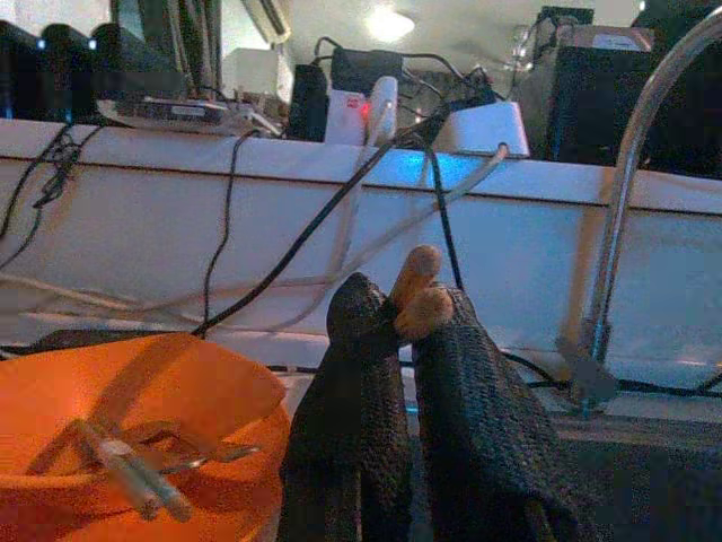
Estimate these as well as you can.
pixel (450,241) / the orange bowl near (124,396) distance (metres) = 0.277
the orange bowl near (124,396) distance from lens (metres) = 0.334
pixel (334,457)-pixel (476,178) closer to camera = pixel (334,457)
distance camera to pixel (450,241) (metres) = 0.379
depth at pixel (455,456) (metres) = 0.062
line length pixel (669,370) to pixel (455,456) (metres) = 0.517
d(pixel (476,178), pixel (334,457)) (metres) = 0.351
